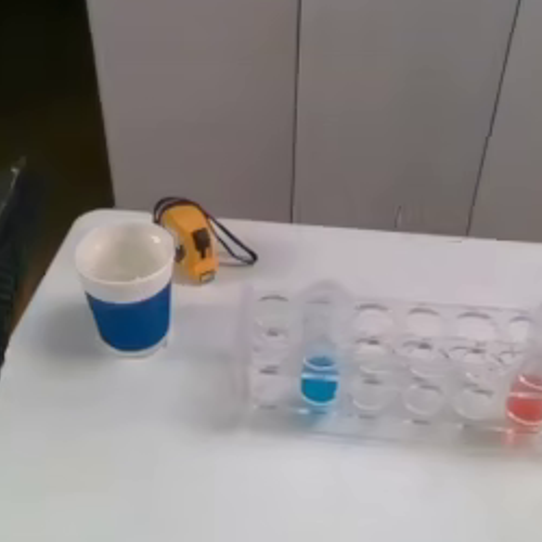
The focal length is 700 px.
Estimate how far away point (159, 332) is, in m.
0.571
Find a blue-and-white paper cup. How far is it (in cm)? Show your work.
Pixel: (126, 250)
Edges: (124, 224), (124, 352)
Size in pixels = 352 − 224 = 128 px
Real size ≈ 10.3 cm
Distance = focal length × real size ÷ size in pixels = 700 × 10.3 ÷ 128 = 56.3 cm
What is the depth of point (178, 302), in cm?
62.6
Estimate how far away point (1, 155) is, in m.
2.264
